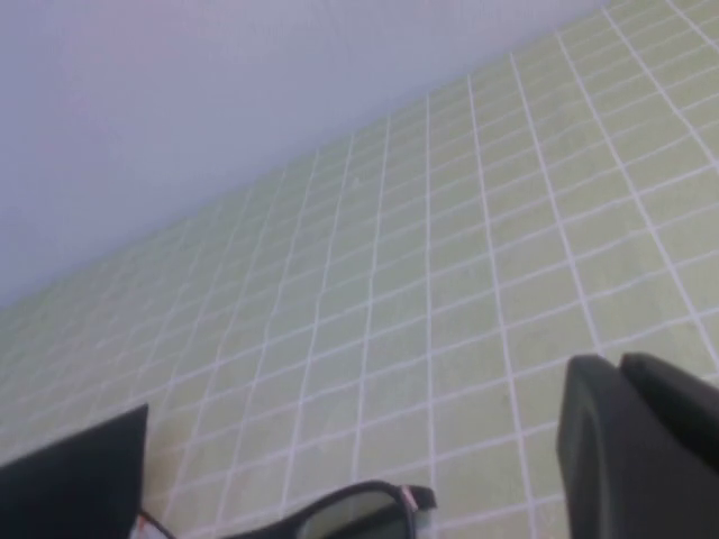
Q1. So how far away from us is the spot at pixel <522, 163> in this picture? Answer in a sentence.
A1. Measured from the camera, the spot at pixel <522, 163> is 21.6 inches away.

Q2. Roughly how far is the spot at pixel <522, 163> from the spot at pixel <707, 341> in the actual scene? Answer in a sentence.
A2. Taking depth into account, the spot at pixel <522, 163> and the spot at pixel <707, 341> are 10.0 inches apart.

Q3. From where this photo was taken, how far away is the spot at pixel <343, 199>? Answer in a sentence.
A3. The camera's distance to the spot at pixel <343, 199> comes out to 26.8 inches.

Q4. Is the spot at pixel <707, 341> nearer to the point the photo was taken from than the spot at pixel <544, 268>?
A4. yes

Q5. Give the 3D distance separating the spot at pixel <147, 243> and the spot at pixel <544, 268>. Answer in a sentence.
A5. Going straight from the spot at pixel <147, 243> to the spot at pixel <544, 268> covers 24.2 inches.

Q6. If you stretched a string from the spot at pixel <343, 199> straight to the spot at pixel <586, 514>, how long would it be? Answer in a sentence.
A6. Going straight from the spot at pixel <343, 199> to the spot at pixel <586, 514> covers 23.2 inches.

Q7. What distance separates the spot at pixel <147, 243> from the camera? Answer in a sentence.
A7. The spot at pixel <147, 243> sits 35.5 inches from the camera.

